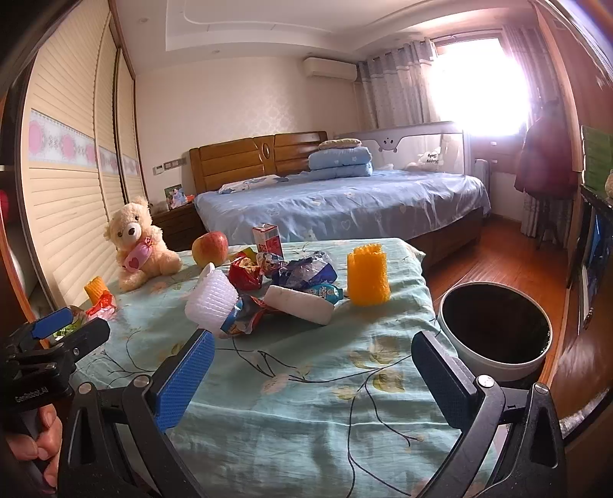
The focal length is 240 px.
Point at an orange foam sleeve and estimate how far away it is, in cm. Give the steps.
Pixel: (367, 263)
Endpoints: (363, 246), (370, 305)
Apparent span = √((370 − 363)² + (305 − 246)²) = 59 px
Physical span ≈ 7.4 cm
Distance = focal length × physical span / apparent span = 240 × 7.4 / 59 = 30.1 cm
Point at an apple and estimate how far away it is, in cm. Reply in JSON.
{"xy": [209, 248], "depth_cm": 48.3}
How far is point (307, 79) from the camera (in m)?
2.508
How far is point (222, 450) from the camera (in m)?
0.140
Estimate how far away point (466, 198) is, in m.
1.194
